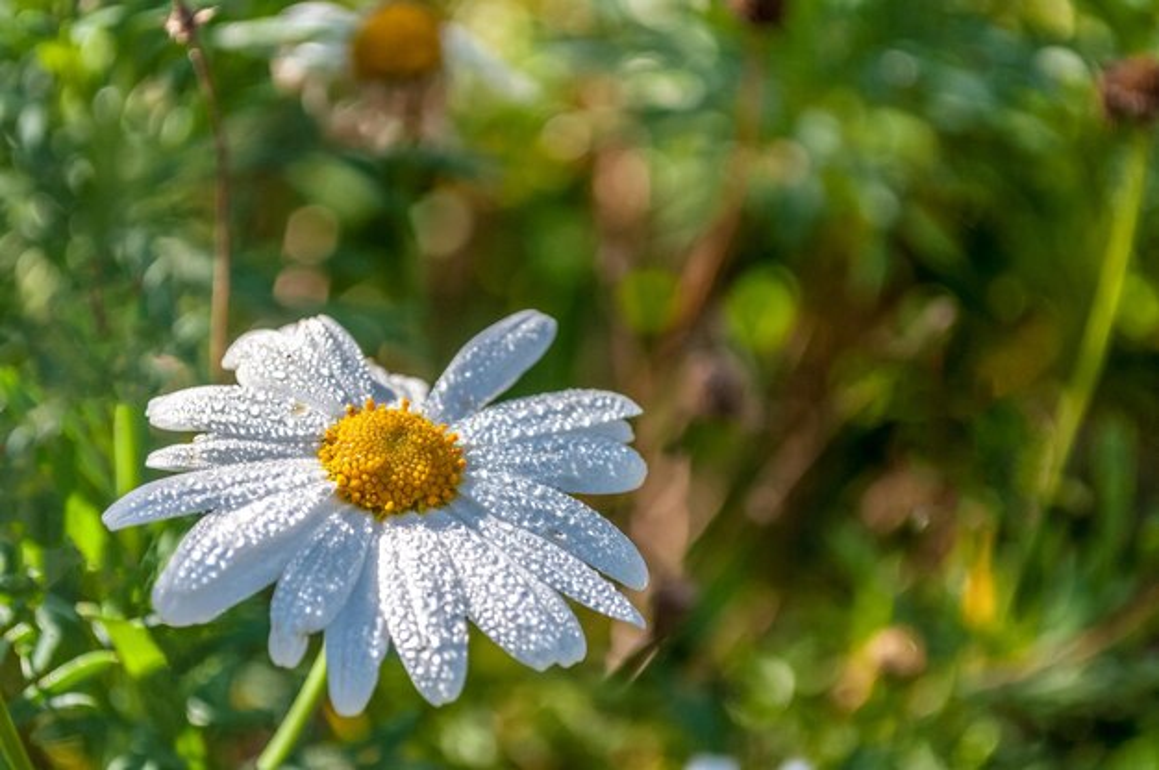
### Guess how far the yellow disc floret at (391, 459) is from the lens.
About 20.7 cm

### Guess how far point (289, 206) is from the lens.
About 35.6 cm

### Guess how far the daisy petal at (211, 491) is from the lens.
About 19.9 cm

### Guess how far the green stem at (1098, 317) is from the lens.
About 28.8 cm

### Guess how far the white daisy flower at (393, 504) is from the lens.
About 20.5 cm

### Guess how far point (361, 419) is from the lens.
About 21.0 cm

